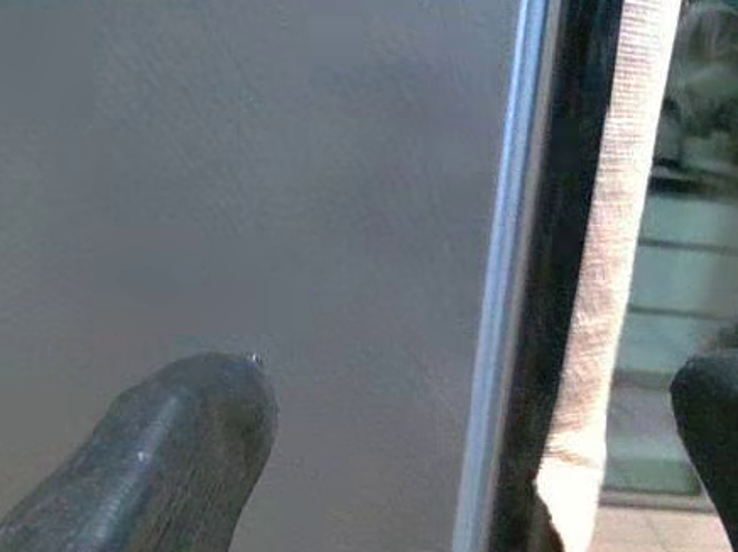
- Estimate the camera's range to point (591, 43). Report lengths in cm.
- 19.4 centimetres
- i need the depth for point (244, 382)
Report lengths in cm.
- 8.9 centimetres
- Which of these two is further from the camera: point (527, 105), point (382, 421)?
- Point (382, 421)
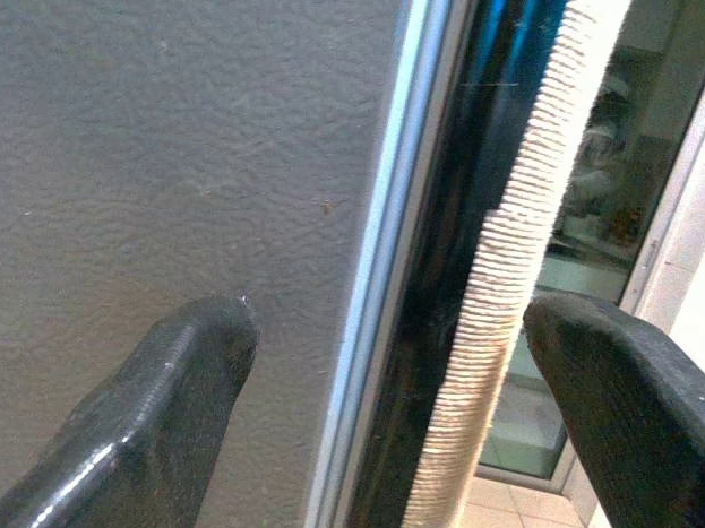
- Estimate the camera's range to point (607, 322). Report lengths in cm.
- 7.8 centimetres
- i need the depth for point (458, 282)
Report lengths in cm.
- 9.8 centimetres
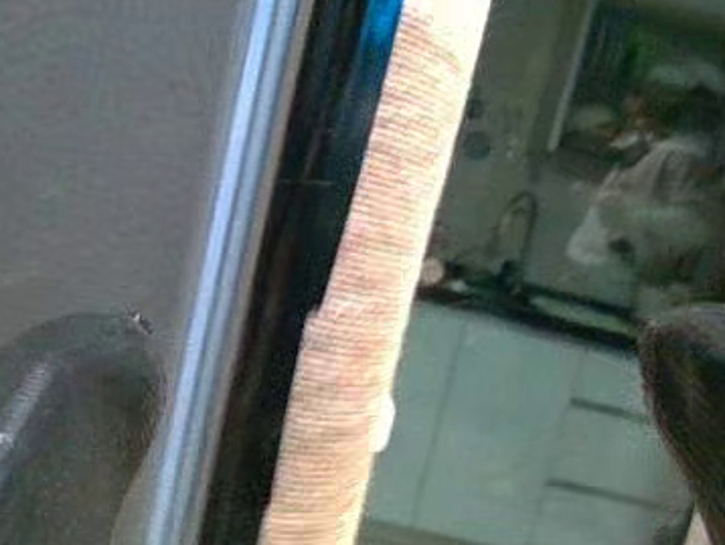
- Estimate the camera's range to point (21, 191). Report lengths in cm.
- 14.4 centimetres
- i need the depth for point (59, 444)
Report lengths in cm.
- 7.3 centimetres
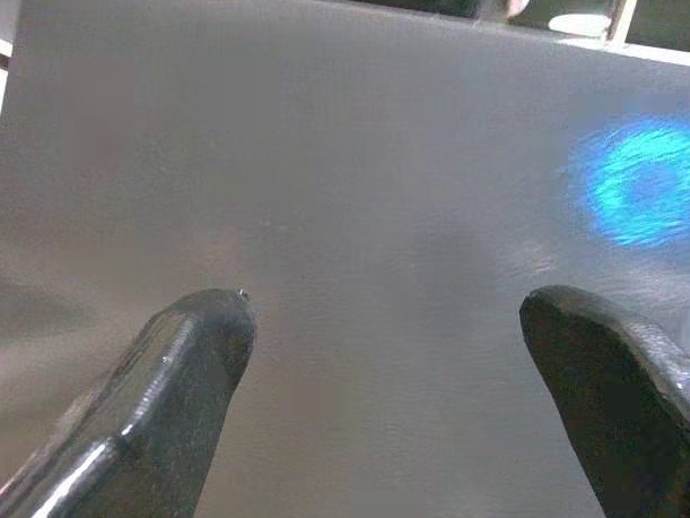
- Estimate the camera's range to point (360, 187). Report lengths in cm.
- 22.7 centimetres
- i need the depth for point (382, 218)
Report lengths in cm.
- 22.6 centimetres
